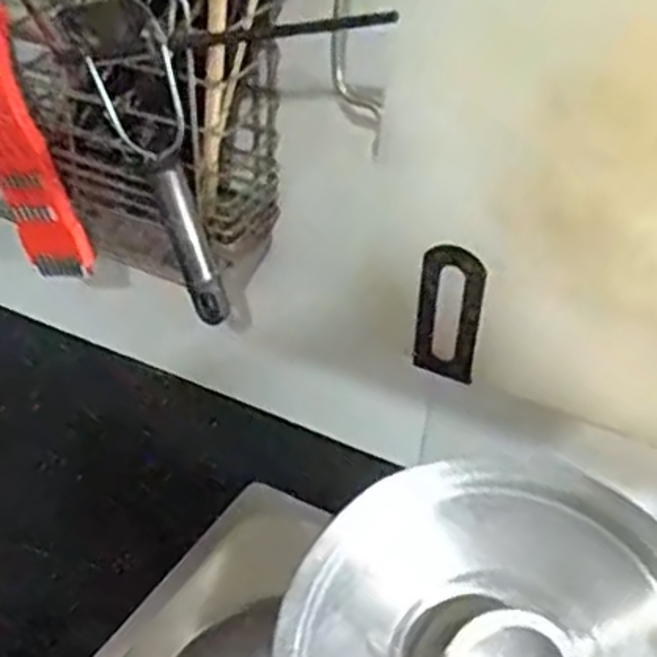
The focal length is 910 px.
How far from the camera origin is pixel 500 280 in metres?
0.42

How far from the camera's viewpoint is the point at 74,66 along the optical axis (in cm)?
48.4

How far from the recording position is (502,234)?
413 mm

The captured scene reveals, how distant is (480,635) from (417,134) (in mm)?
217

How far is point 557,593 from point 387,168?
0.670 ft

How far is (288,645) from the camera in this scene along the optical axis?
1.184 ft

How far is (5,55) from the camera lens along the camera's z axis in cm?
47.3

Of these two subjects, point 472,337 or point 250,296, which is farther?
point 250,296

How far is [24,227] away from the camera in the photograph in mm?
537

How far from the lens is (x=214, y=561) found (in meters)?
0.51

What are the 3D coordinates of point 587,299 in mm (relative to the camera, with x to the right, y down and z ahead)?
(106, -9, 412)

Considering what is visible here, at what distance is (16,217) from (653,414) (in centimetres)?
35.8

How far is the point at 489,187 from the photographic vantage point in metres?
0.41

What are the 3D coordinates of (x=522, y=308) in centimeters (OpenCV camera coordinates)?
(8.3, -0.6, 42.5)

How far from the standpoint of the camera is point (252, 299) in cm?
58.1

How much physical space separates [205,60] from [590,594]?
0.977 ft

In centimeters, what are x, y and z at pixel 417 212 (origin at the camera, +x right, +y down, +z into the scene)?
(3.8, -5.0, 43.8)

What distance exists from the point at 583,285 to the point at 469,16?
0.385 feet

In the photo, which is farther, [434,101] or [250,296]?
[250,296]

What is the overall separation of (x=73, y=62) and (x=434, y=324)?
0.751 feet
